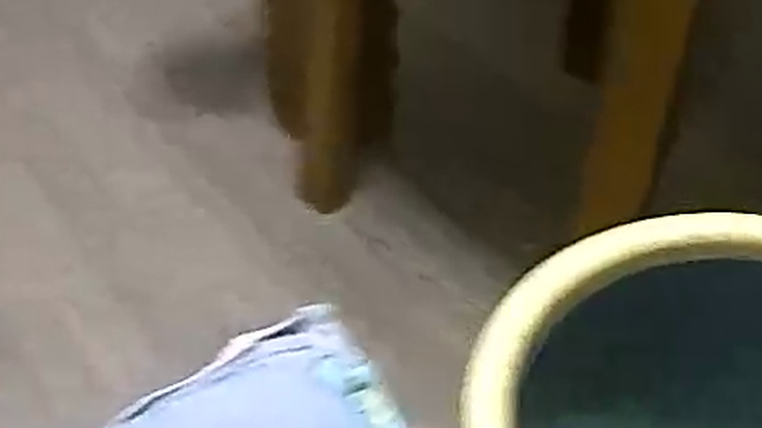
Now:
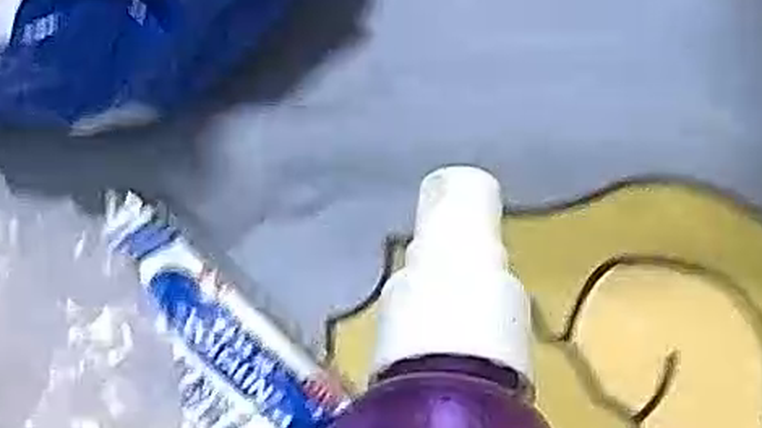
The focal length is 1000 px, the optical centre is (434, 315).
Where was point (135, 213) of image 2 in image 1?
out of view
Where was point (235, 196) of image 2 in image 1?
out of view
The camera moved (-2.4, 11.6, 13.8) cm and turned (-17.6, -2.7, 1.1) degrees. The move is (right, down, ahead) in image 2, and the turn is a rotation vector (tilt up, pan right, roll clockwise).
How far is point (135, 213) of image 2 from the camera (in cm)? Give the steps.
In image 1: out of view, so can't triangulate
Depth by eye ≈ 16.2 cm
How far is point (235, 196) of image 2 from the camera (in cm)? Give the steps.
In image 1: out of view, so can't triangulate
Depth by eye ≈ 17.1 cm
